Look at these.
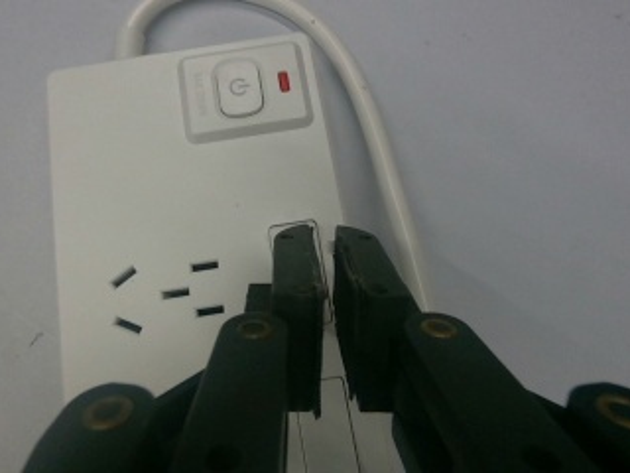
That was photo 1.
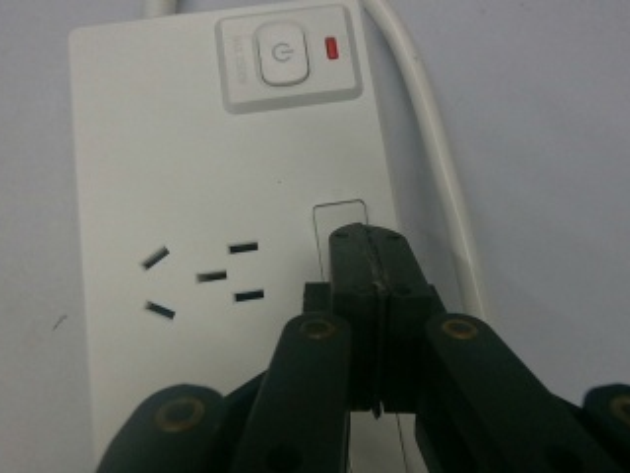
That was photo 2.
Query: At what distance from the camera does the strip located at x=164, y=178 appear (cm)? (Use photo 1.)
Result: 12.3
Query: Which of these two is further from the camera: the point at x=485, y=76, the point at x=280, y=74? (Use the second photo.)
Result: point at x=485, y=76
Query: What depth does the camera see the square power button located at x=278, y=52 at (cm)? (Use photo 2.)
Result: 11.7
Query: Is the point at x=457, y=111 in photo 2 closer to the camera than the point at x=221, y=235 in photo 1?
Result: No.
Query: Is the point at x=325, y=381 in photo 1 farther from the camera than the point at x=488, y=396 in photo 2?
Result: Yes.
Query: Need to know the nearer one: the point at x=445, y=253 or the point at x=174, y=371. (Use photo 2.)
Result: point at x=174, y=371
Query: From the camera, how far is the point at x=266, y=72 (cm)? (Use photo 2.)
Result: 11.6
